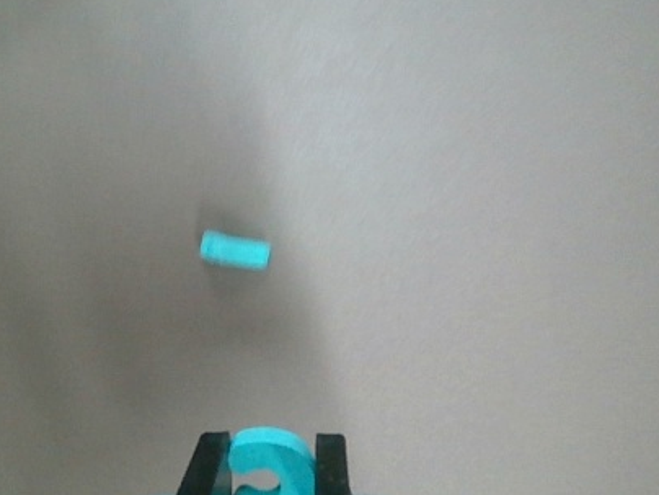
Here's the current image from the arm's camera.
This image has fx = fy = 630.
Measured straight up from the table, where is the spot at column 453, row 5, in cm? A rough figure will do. 0 cm
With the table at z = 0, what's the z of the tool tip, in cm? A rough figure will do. 10 cm
